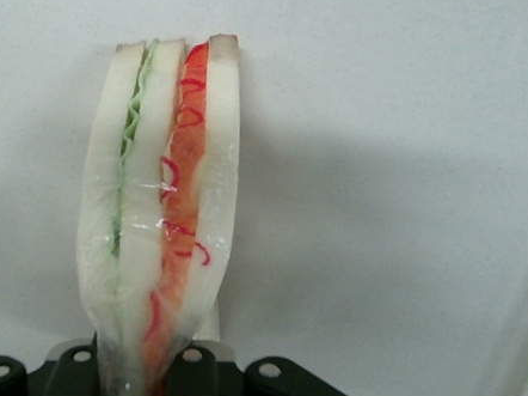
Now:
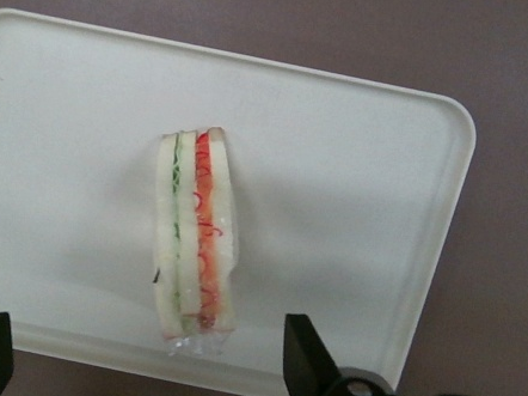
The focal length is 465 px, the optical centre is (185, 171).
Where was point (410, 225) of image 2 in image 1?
out of view
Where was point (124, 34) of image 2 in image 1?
out of view
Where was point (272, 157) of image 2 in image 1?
[303, 93]
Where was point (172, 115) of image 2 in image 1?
[122, 11]
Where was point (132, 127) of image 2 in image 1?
[48, 33]
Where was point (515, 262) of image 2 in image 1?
out of view
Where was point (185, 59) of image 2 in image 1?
out of view
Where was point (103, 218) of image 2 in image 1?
[4, 197]
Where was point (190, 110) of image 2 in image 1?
[154, 2]
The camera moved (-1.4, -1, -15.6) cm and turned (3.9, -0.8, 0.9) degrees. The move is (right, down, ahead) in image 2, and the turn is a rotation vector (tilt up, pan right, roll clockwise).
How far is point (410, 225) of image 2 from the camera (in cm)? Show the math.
Match in image 1: out of view, so can't triangulate
Depth by eye ≈ 35.7 cm
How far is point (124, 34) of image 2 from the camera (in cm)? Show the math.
Match in image 1: out of view, so can't triangulate
Depth by eye ≈ 33.7 cm
